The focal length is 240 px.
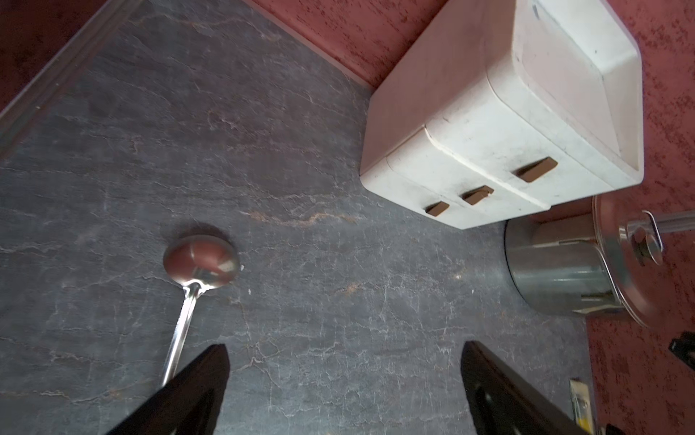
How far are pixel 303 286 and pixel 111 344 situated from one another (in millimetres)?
197

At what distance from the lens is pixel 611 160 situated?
0.875 ft

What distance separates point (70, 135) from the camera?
0.255 m

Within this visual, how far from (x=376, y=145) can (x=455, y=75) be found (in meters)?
0.148

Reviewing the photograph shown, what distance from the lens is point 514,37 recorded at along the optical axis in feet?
0.679

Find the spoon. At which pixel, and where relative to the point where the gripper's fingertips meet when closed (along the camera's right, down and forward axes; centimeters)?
(189, 302), offset (-15.3, 2.9, 14.4)

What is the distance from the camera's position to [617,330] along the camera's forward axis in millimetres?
647

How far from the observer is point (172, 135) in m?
0.300

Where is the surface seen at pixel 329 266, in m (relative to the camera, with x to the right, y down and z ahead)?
(-0.022, 0.069, 0.356)

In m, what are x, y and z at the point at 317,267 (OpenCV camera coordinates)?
(-0.040, 0.068, 0.347)

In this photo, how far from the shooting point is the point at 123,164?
0.271 meters

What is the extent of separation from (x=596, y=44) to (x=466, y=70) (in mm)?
249

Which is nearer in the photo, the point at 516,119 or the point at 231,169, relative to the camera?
the point at 516,119

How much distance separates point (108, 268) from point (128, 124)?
0.501 ft

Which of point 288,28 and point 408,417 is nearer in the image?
point 408,417

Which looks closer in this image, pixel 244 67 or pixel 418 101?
pixel 418 101

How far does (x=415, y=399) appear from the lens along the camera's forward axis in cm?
37.0

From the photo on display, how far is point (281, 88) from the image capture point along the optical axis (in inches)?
15.18
